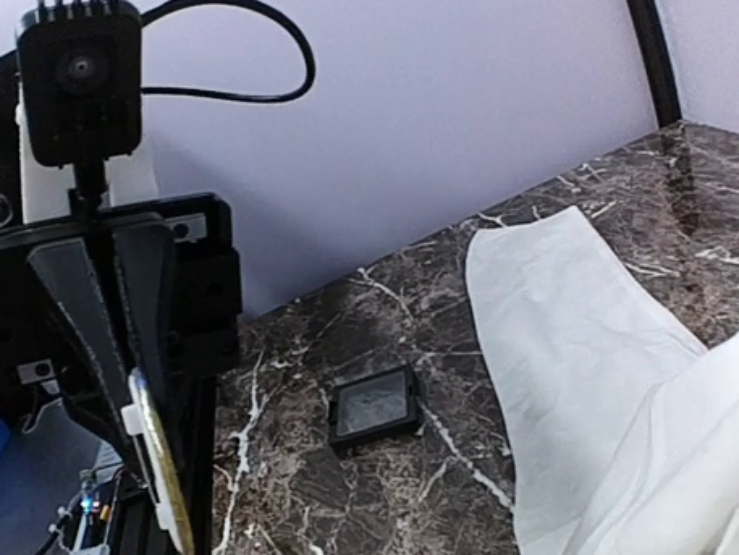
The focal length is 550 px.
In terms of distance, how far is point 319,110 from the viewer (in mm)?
619

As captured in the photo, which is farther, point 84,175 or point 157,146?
point 157,146

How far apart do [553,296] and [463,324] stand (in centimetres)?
8.4

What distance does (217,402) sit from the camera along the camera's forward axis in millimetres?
529

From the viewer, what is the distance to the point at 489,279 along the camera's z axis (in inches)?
20.03

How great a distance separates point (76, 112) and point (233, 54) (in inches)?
19.12

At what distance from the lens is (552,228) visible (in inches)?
19.67

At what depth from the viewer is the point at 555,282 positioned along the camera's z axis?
0.463 meters

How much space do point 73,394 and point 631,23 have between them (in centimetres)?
78.2

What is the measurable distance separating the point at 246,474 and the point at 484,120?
1.613 feet

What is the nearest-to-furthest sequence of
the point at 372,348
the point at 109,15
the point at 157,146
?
the point at 109,15 < the point at 372,348 < the point at 157,146

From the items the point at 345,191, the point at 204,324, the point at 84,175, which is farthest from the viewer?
the point at 345,191

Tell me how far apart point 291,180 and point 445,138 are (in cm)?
19.2

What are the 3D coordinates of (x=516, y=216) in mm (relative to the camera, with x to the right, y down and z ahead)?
(172, -73, 631)

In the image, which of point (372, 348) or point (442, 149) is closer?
point (372, 348)

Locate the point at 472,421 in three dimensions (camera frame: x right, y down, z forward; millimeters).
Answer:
(74, 101, 378)

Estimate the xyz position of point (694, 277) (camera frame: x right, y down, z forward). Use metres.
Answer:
(0.270, -0.004, 0.407)

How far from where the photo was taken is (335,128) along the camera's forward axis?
62.9 cm

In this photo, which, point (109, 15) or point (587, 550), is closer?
point (109, 15)

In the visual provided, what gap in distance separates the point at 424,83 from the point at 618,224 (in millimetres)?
277

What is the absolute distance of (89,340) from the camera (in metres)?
0.134

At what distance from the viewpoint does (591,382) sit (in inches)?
12.78

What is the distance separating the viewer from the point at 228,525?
1.216 feet
